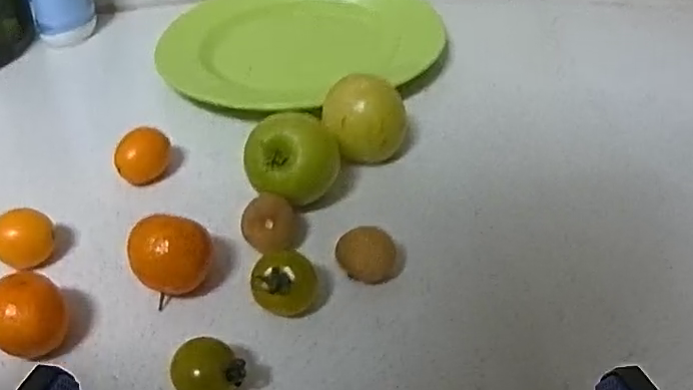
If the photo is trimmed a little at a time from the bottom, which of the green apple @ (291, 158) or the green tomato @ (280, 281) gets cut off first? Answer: the green tomato
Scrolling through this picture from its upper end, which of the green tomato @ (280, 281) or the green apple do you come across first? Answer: the green apple
